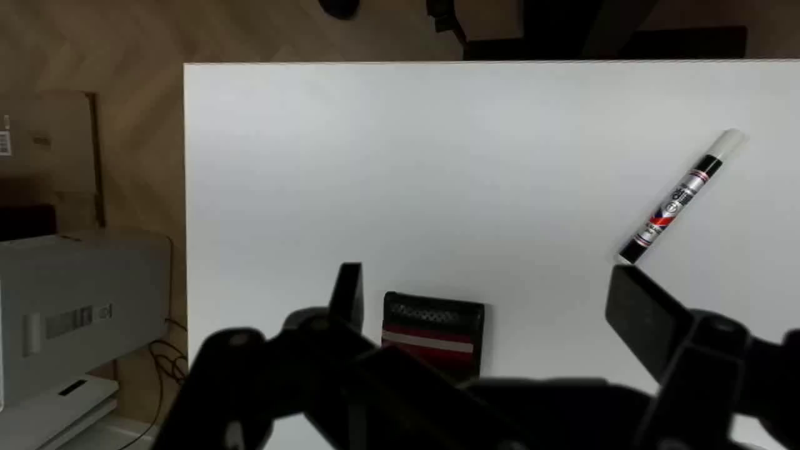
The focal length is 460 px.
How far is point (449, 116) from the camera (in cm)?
47.0
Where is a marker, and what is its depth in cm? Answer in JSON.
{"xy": [671, 206], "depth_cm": 41.4}
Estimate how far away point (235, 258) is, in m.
0.563
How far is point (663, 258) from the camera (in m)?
0.435
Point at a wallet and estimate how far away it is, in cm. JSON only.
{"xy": [431, 327], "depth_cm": 47.6}
